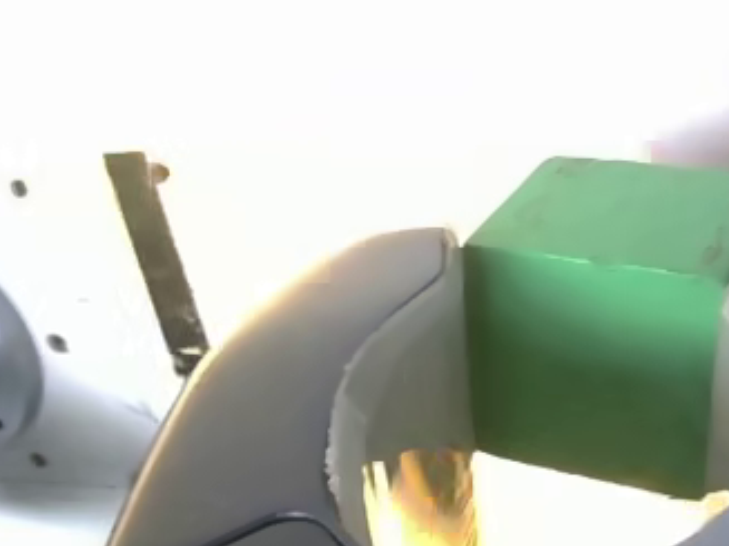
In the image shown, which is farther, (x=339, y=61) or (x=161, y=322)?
(x=161, y=322)

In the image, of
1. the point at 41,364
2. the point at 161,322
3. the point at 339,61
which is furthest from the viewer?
the point at 41,364

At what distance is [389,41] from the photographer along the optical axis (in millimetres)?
273

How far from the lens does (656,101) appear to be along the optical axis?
0.250m

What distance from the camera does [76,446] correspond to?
15.76 inches

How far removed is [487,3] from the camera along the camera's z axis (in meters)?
0.257

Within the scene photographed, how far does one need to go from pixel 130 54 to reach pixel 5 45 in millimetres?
50

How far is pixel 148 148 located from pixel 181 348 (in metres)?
0.081

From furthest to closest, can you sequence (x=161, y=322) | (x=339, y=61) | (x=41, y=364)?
(x=41, y=364), (x=161, y=322), (x=339, y=61)

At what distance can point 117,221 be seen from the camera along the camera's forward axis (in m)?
0.339

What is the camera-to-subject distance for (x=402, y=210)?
0.294 meters

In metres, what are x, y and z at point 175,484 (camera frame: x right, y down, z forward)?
(-0.017, 0.020, 0.081)

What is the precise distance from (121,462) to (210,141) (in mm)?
164

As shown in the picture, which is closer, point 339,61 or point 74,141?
point 339,61

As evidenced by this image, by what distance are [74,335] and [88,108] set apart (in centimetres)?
9.9

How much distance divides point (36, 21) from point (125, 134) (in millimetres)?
47

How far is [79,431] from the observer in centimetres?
39.5

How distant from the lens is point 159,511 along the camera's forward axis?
79mm

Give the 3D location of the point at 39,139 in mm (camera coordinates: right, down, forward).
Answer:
(-118, -48, 336)

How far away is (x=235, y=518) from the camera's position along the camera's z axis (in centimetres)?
7.6

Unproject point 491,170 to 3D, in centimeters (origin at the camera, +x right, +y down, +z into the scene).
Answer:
(4.1, -3.3, 27.7)

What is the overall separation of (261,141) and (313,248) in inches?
1.60
